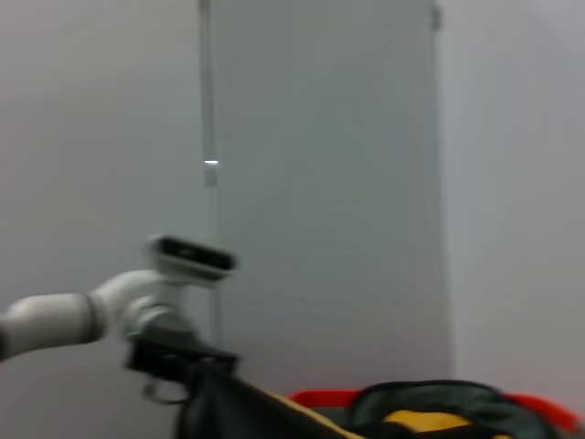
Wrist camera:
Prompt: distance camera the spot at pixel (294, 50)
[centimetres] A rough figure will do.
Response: About 89 centimeters.

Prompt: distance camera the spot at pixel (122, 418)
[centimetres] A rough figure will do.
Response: About 81 centimeters.

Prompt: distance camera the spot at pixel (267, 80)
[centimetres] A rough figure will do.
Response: About 87 centimeters.

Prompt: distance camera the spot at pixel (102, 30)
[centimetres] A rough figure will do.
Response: About 83 centimeters.

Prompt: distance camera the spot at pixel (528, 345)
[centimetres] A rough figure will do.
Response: About 83 centimeters.

